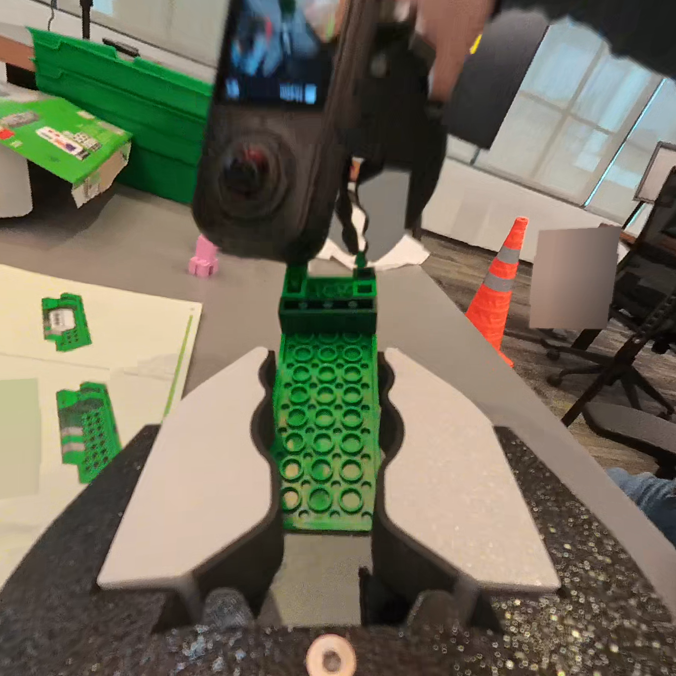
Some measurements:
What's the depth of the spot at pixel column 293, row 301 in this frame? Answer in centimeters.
13.3 centimeters
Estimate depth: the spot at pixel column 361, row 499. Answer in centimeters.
10.1 centimeters
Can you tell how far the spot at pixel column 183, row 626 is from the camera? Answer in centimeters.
6.0 centimeters
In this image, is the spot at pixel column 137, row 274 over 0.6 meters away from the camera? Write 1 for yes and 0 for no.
0
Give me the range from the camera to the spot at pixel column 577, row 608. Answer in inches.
2.2 inches
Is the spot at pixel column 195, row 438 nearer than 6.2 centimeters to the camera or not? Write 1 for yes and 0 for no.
0
